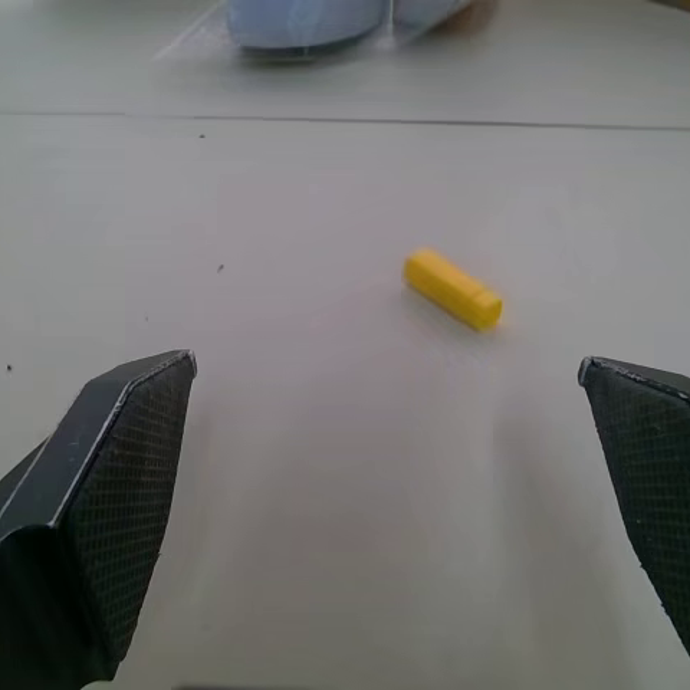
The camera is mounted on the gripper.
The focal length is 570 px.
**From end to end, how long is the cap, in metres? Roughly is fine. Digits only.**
0.04

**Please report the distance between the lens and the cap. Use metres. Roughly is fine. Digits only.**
0.17

